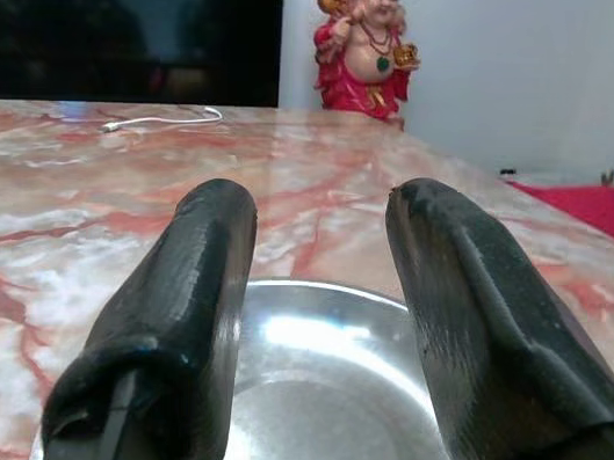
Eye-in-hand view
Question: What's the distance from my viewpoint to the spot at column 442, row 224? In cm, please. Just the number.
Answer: 7.6

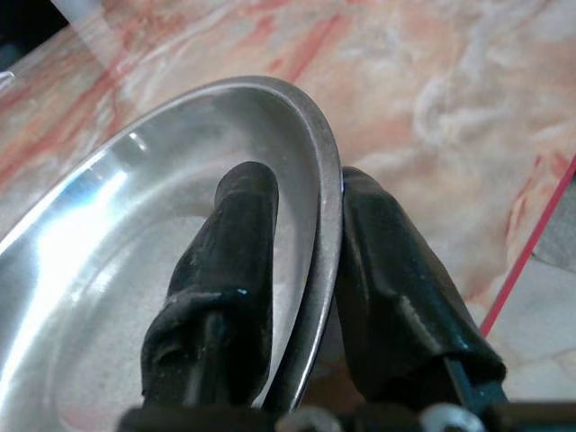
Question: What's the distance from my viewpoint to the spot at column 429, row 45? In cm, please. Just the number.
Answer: 20.1

